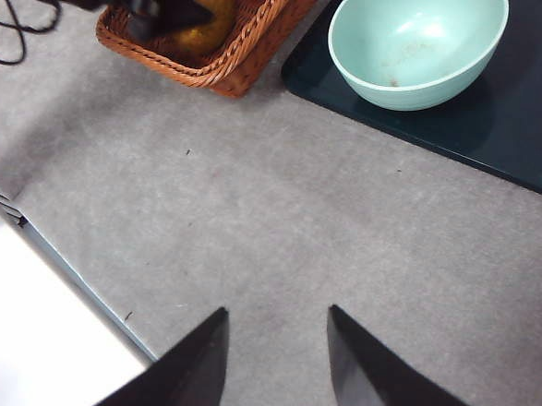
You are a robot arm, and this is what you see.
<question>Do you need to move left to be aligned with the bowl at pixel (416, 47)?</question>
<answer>no</answer>
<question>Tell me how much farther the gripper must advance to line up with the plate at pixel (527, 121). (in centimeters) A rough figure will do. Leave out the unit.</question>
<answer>20</answer>
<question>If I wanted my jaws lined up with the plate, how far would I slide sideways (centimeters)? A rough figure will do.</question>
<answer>18 to the right</answer>
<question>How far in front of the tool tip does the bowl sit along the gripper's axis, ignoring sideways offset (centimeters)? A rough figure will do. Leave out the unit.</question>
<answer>27</answer>
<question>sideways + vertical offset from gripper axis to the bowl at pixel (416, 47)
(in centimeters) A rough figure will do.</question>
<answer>12 to the right, 8 up</answer>
